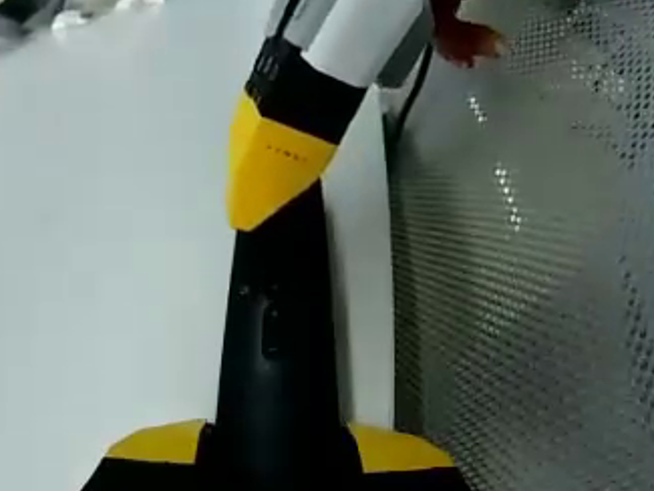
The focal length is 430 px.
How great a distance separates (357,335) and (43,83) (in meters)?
0.341

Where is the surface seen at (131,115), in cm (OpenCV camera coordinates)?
(-13.0, -8.6, 25.4)

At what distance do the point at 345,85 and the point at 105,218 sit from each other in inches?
5.57

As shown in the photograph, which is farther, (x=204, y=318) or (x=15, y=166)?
(x=15, y=166)

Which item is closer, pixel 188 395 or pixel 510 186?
pixel 188 395

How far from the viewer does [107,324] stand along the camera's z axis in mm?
149

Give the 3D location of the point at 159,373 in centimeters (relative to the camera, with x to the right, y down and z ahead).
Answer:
(-5.8, 4.6, 13.8)

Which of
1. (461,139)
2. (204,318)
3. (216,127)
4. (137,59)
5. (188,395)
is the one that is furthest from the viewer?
(137,59)

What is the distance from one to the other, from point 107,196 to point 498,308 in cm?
19.1

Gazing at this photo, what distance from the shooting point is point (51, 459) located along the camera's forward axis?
0.108 m

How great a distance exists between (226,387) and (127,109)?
0.714 feet

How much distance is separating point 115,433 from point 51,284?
0.078 metres

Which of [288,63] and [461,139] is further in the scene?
[461,139]

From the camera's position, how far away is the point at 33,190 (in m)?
0.198

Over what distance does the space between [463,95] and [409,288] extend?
0.341 feet

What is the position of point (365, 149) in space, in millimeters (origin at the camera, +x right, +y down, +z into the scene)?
(22, -54, 239)

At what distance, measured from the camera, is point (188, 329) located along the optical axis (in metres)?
0.152

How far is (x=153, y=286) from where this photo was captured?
164 mm

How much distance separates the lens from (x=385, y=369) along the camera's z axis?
0.147 meters

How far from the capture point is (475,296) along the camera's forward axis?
0.535 ft

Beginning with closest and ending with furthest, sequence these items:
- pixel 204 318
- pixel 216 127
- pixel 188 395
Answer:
pixel 188 395 < pixel 204 318 < pixel 216 127

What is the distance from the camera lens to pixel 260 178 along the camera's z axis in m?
0.126

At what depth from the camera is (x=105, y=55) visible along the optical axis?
0.332 metres
